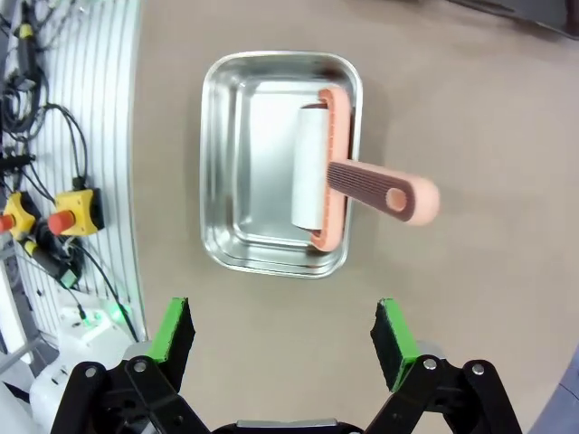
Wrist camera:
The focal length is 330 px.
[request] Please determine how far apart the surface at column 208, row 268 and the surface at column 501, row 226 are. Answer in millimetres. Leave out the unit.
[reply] 316
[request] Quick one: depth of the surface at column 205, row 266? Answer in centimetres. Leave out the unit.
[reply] 35.5
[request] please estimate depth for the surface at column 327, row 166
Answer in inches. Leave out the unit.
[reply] 9.6
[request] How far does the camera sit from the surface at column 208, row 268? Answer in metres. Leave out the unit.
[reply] 0.355
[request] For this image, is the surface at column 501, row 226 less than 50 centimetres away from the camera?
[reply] yes
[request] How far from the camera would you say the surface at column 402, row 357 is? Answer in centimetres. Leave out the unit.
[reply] 9.8
